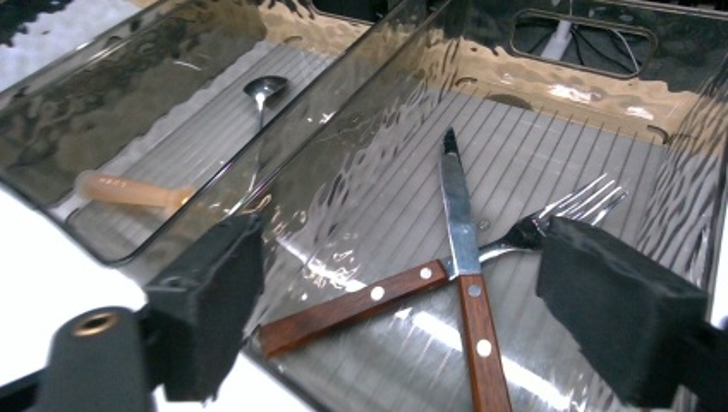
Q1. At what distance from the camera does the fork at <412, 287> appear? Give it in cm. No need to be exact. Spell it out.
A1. Nineteen centimetres

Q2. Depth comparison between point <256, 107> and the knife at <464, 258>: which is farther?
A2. Point <256, 107>

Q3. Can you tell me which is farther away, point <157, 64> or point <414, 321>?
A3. Point <157, 64>

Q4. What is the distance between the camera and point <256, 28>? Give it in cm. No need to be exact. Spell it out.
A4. Thirty-four centimetres

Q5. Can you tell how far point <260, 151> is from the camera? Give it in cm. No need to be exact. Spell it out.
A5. Eighteen centimetres

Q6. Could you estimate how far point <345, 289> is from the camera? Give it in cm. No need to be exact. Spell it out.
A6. Twenty centimetres

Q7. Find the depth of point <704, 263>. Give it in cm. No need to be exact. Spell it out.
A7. Twelve centimetres

